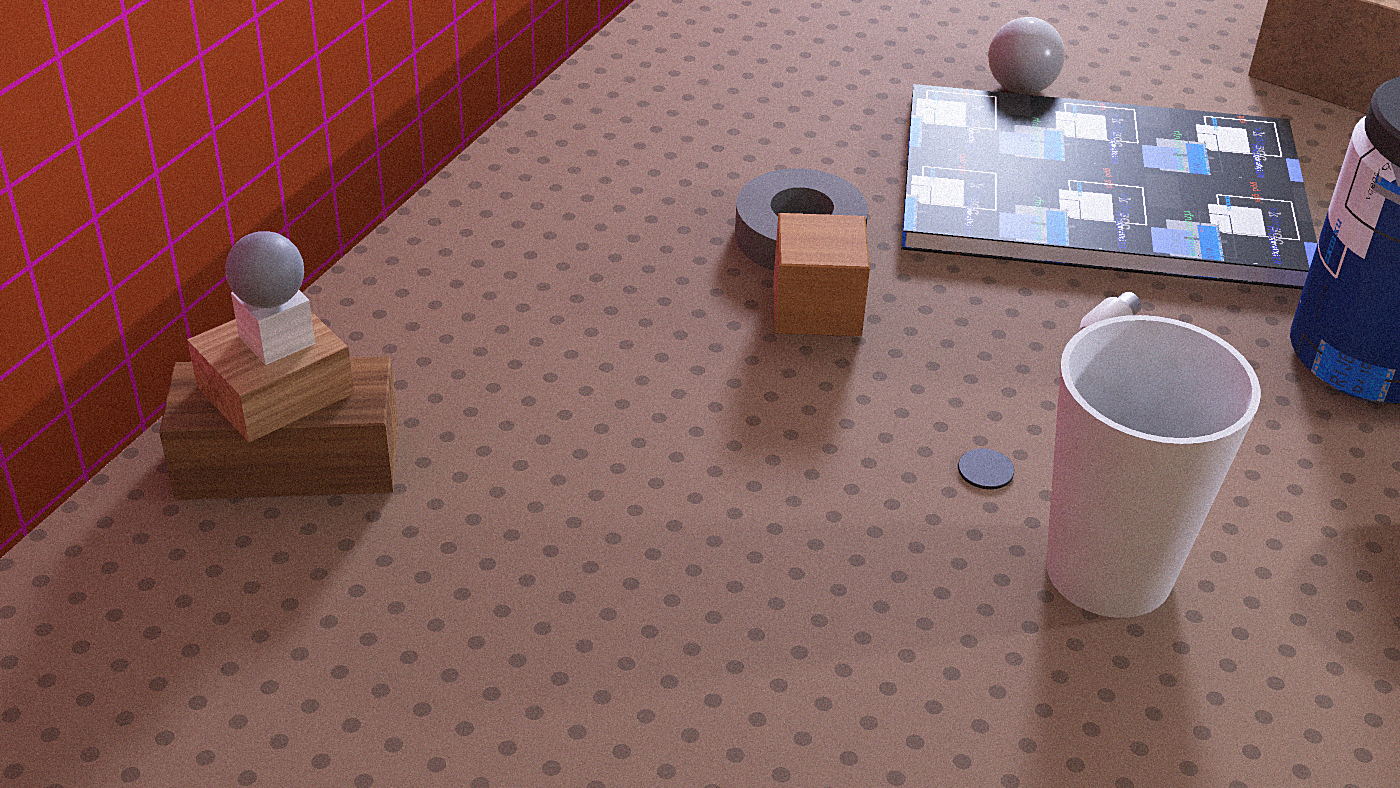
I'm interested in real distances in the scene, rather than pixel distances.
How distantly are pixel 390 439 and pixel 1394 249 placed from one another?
43.8cm

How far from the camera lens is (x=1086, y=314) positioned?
87.6 cm

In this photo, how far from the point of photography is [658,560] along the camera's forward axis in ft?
2.437

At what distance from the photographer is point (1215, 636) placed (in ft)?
2.365

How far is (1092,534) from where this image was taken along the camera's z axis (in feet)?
2.289

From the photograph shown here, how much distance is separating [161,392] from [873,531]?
15.71 inches

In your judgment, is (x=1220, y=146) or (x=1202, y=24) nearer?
(x=1220, y=146)

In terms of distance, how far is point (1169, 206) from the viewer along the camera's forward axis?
926mm

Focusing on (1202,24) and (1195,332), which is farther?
(1202,24)

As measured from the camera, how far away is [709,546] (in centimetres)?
75.0

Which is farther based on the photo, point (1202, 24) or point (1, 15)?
point (1202, 24)

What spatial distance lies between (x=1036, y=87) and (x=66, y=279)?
20.75 inches

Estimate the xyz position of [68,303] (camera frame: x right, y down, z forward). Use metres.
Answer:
(-0.297, -0.043, 0.847)

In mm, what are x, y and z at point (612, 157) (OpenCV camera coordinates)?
(-47, -127, 965)

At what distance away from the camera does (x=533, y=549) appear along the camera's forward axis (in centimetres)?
74.5

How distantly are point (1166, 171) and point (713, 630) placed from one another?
398 mm

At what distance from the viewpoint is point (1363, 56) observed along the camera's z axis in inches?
39.53
